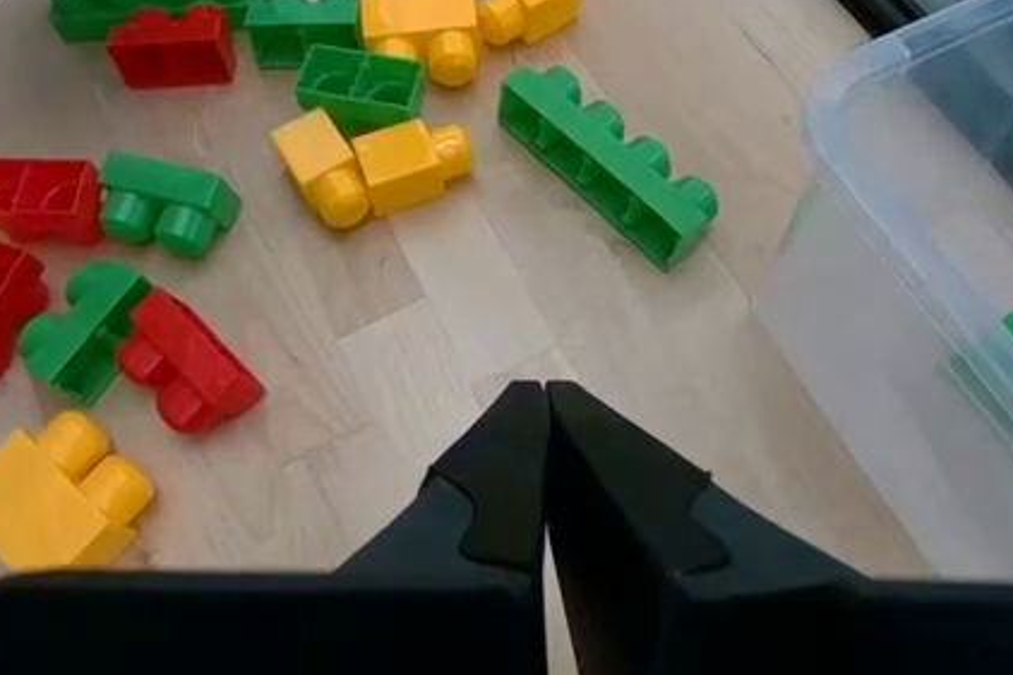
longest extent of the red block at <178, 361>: 6.6 centimeters
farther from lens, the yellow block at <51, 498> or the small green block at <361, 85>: the small green block
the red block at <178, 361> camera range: 34.4 centimeters
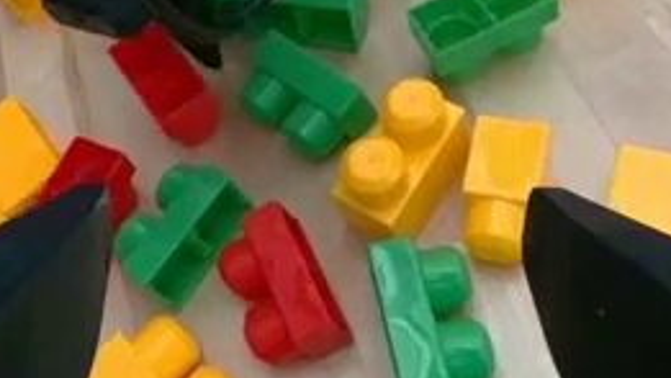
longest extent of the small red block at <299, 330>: 6.4 centimeters
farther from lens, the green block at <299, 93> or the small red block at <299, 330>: the green block
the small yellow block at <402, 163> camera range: 34.3 centimeters
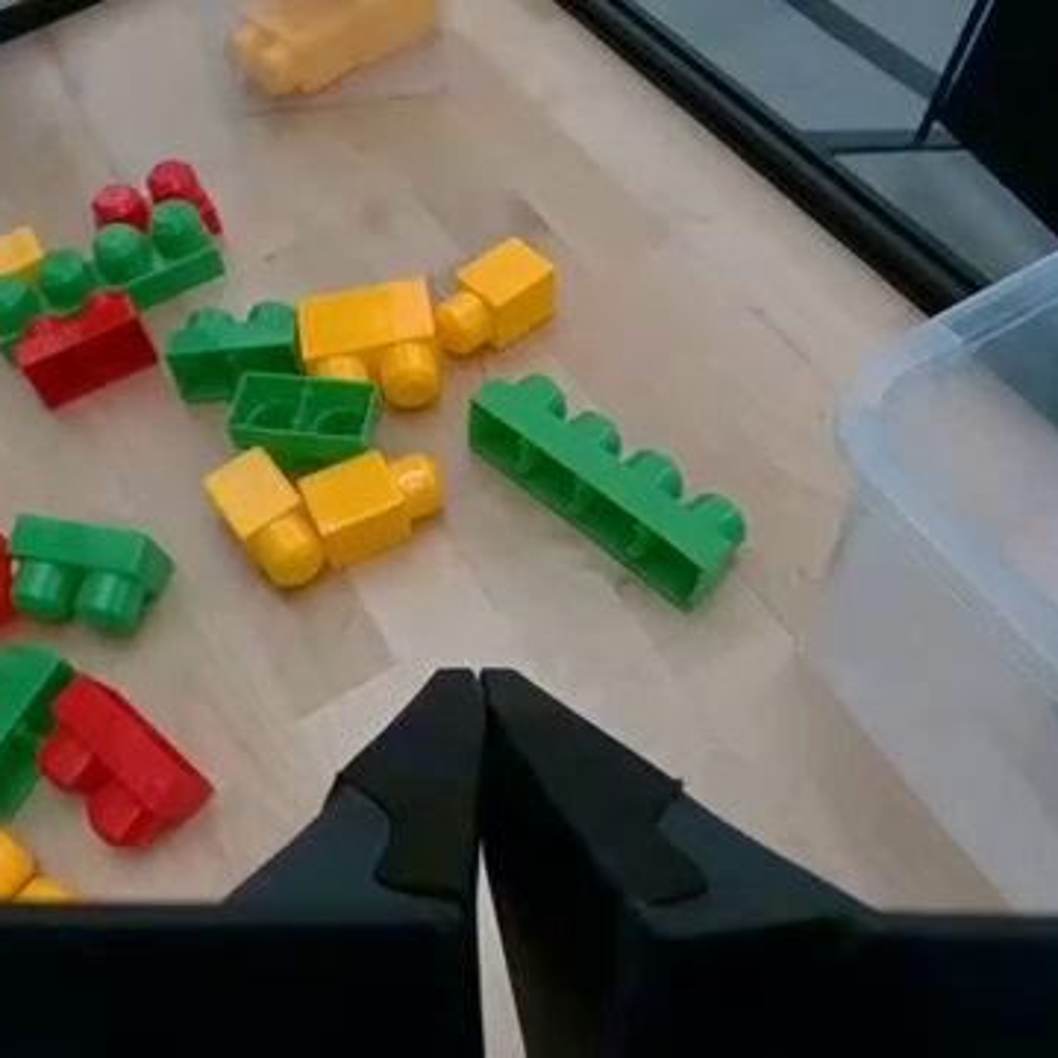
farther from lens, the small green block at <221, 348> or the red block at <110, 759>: the small green block
